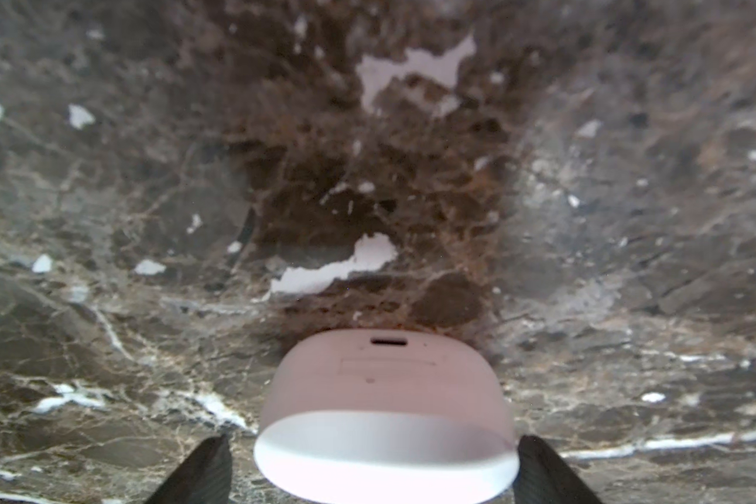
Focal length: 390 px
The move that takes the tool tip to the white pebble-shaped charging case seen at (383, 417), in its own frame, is 0.00 meters to the right, 0.02 meters up and 0.01 meters back.
